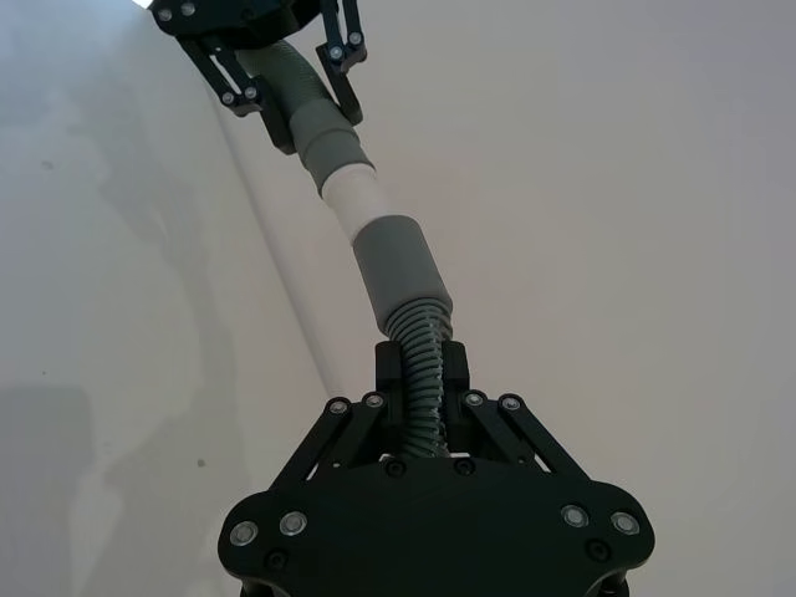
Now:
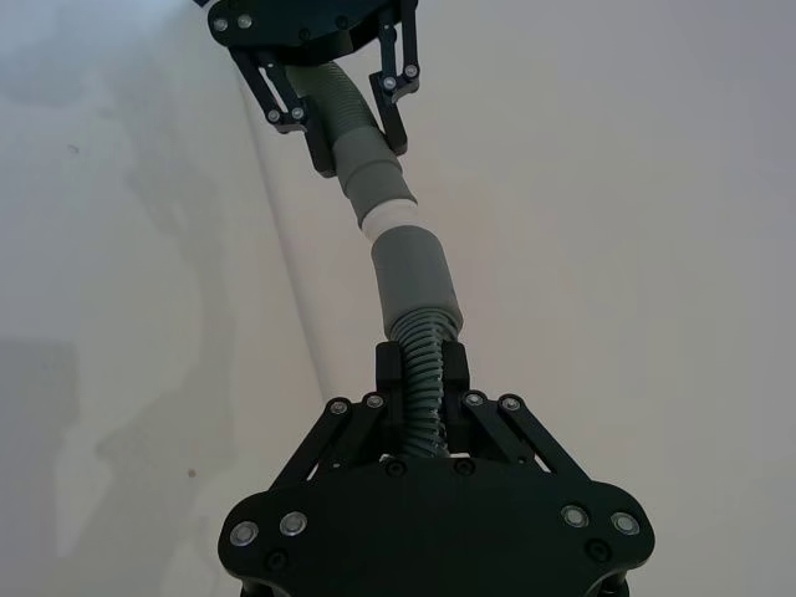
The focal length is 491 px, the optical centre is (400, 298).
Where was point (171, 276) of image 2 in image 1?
[157, 281]
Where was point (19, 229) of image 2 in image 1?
[0, 247]
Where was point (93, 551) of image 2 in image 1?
[107, 549]
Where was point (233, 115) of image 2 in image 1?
[203, 119]
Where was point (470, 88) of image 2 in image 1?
[437, 70]
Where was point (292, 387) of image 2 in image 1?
[289, 379]
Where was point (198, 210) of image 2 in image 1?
[178, 215]
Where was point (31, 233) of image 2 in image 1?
[13, 249]
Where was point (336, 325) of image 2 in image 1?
[327, 315]
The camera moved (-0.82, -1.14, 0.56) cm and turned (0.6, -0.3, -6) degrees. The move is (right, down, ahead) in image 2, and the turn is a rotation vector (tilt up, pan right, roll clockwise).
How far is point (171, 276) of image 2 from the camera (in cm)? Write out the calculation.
In image 1: (157, 281)
Lens distortion: small
Corrected for the turn = (157, 281) rotated by (-0.6, 0.3, 6) degrees = (163, 261)
Disparity in y = 261 - 276 = -15 px
Pixels from centre = 261 - 298 = -37 px
Depth = (focal length * move down - pixels from centre * move ahead) / disparity = (491 * (-1.14) - (-37) * 0.56) / (-15) = (-559.74 - (-20.72)) / (-15) = -539.02 / (-15) = 35.9 cm
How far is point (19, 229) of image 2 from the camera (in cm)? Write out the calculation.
In image 1: (0, 247)
Lens distortion: small
Corrected for the turn = (0, 247) rotated by (-0.6, 0.3, 6) degrees = (12, 211)
Disparity in y = 211 - 229 = -18 px
Pixels from centre = 211 - 298 = -87 px
Depth = (focal length * move down - pixels from centre * move ahead) / disparity = (491 * (-1.14) - (-87) * 0.56) / (-18) = (-559.74 - (-48.72)) / (-18) = -511.02 / (-18) = 28.4 cm
